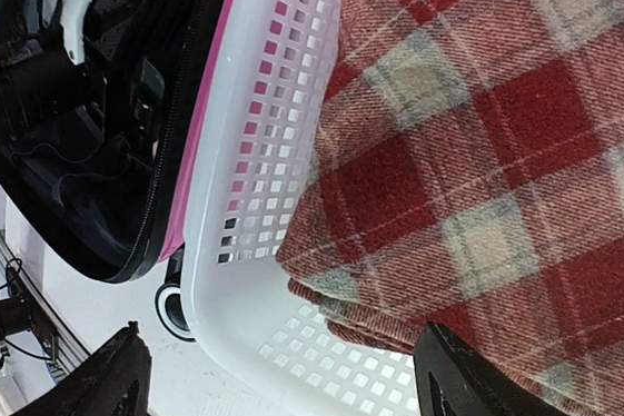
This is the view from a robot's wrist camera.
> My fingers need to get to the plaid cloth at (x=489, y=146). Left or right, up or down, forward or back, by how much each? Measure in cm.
Right by 9.9 centimeters, up by 2.0 centimeters, forward by 8.8 centimeters
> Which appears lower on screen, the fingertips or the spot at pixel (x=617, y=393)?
The spot at pixel (x=617, y=393)
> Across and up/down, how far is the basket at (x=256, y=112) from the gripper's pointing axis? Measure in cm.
Left by 1.3 centimeters, up by 2.4 centimeters
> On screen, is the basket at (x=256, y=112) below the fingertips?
No
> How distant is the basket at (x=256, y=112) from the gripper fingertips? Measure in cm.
About 12.2 centimeters
